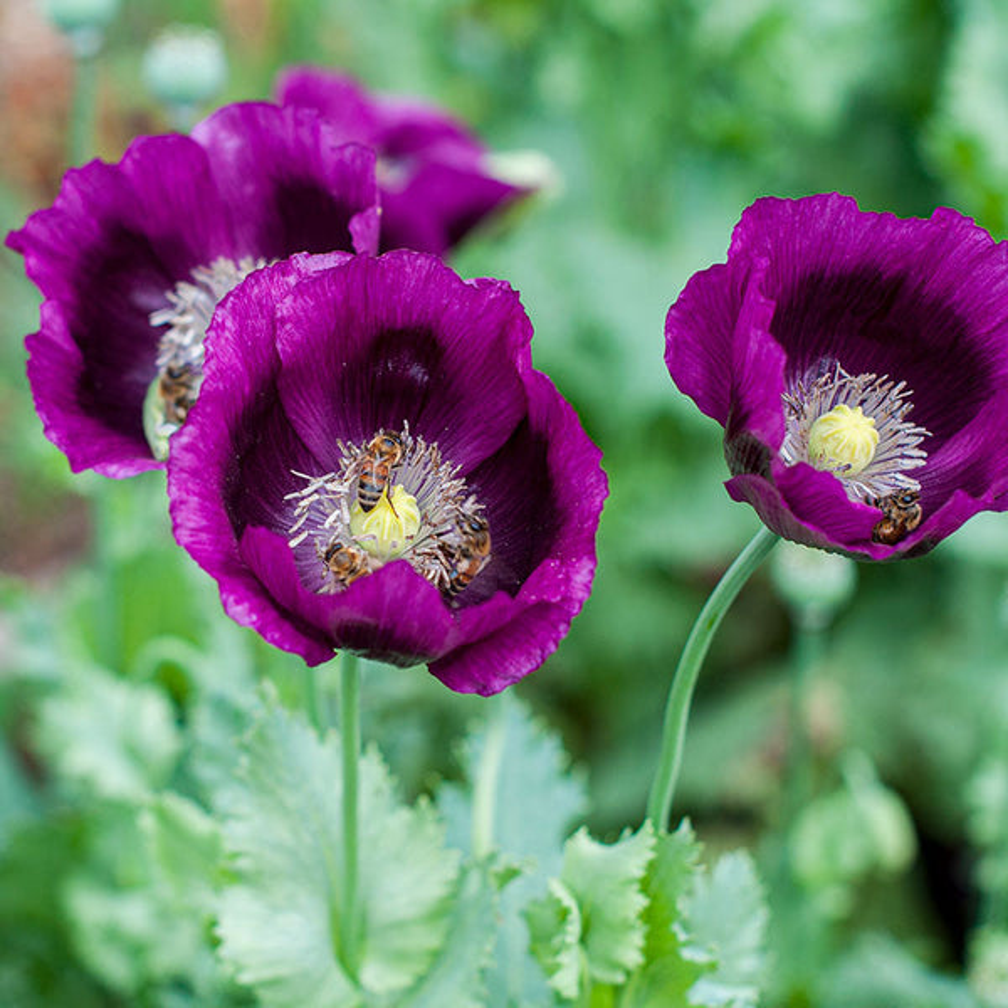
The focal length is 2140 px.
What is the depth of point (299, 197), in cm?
40.9
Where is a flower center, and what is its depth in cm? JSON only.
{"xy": [185, 346], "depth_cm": 42.3}
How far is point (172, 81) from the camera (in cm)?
54.4
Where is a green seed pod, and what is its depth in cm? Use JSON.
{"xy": [812, 582], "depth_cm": 53.8}
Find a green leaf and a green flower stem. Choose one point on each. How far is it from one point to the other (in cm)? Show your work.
Green leaf: at (309, 872), depth ~ 39.2 cm
Green flower stem: at (350, 807), depth ~ 36.8 cm
Difference in the image plane ~ 1.8 cm
Depth difference = 39.2 - 36.8 = 2.4 cm
Distance = sqrt(difference in the image plane**2 + depth difference**2) = sqrt(1.8**2 + 2.4**2) = 3.0 cm
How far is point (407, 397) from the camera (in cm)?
38.8
